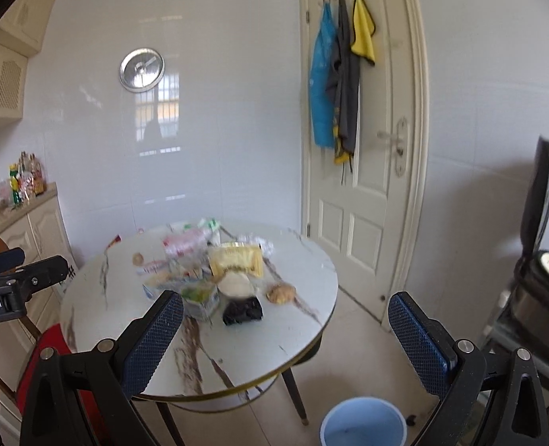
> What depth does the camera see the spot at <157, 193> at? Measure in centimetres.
138.8 cm.
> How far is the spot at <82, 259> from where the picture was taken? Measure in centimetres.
126.6 cm.
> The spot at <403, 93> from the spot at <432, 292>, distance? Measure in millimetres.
846 mm.
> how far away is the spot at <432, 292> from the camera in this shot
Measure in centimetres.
83.9 cm.
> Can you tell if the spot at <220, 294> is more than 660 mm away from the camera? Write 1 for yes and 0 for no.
0
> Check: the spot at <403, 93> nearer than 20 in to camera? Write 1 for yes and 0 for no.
0
